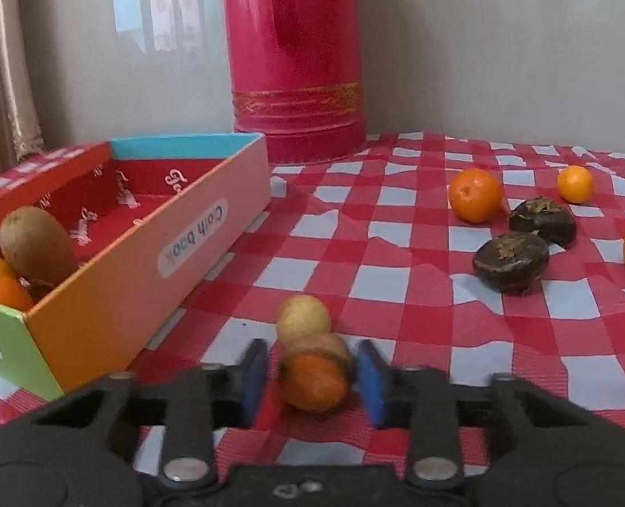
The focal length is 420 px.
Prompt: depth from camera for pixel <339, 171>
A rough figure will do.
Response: 39 centimeters

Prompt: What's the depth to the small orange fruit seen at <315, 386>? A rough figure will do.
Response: 14 centimeters

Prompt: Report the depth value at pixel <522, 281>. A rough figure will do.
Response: 20 centimeters

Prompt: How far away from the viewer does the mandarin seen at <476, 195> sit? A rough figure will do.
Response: 27 centimeters

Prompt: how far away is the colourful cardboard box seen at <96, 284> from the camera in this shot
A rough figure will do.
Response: 16 centimeters

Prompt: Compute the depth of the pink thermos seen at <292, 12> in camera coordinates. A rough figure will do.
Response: 34 centimeters

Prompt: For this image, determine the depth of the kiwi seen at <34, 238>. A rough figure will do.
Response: 21 centimeters

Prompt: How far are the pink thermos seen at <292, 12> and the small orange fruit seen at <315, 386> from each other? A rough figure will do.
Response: 33 centimeters

